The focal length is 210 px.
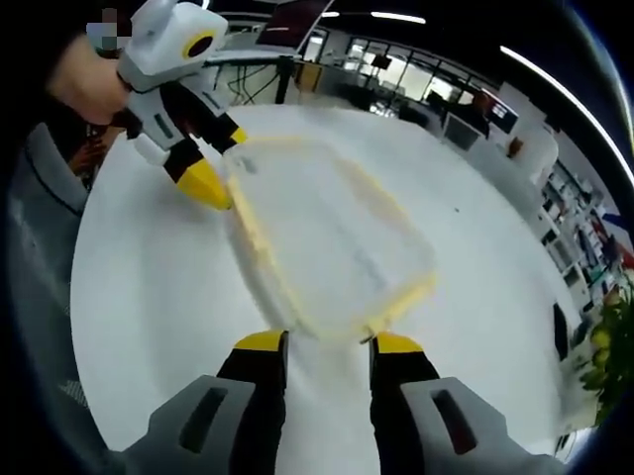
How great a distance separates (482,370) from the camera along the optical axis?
0.149 metres

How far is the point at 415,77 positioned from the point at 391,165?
218.93 inches

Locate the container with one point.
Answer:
[327, 233]

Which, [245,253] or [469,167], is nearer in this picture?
[245,253]

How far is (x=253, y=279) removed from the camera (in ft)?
0.529

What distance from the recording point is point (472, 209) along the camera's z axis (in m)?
0.387

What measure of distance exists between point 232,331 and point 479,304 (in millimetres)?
280

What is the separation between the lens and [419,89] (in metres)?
3.877

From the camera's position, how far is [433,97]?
138.40 inches

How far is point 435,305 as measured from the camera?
192mm

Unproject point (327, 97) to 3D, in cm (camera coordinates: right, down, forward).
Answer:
(3.4, -326.5, 396.9)

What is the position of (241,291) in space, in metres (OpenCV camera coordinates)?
(-0.066, 0.039, 0.151)

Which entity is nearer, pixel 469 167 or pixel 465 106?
pixel 469 167

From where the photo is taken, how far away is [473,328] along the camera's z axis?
18.4 centimetres

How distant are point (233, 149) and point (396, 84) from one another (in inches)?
223.66

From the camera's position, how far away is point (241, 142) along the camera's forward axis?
0.175 metres

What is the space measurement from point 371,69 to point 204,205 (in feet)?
17.987

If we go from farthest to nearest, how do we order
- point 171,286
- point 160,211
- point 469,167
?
point 469,167 > point 160,211 > point 171,286
